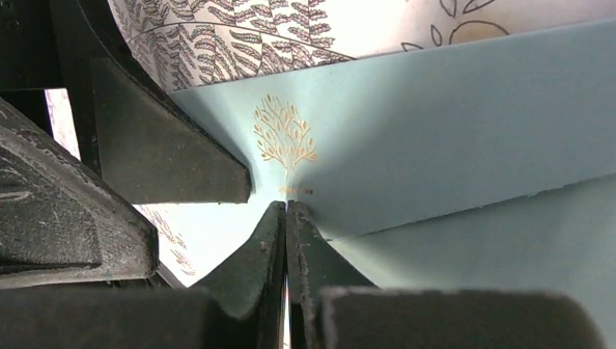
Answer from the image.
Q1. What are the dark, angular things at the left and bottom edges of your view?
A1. They appear to be parts of your own gripper, including its black fingers.

Q2. Tell me how far into the scene the gold tree emblem at (284, 135) sits, measured from the camera.
A2. about 142 millimetres

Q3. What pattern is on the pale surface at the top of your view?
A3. It has dark line drawings of fern-like leaves and rounded outlines on a whitish-pink background.

Q4. Given 40 millimetres, is the point at (523, 182) nearer the camera than that? Yes or no?
A4. no

Q5. What is the distance between the gold tree emblem at (284, 135) and the point at (253, 106), measured point to point?
A5. about 16 millimetres

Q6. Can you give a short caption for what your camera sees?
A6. Black gripper fingers are positioned over a smooth, pale blue-green item lying on a patterned surface.

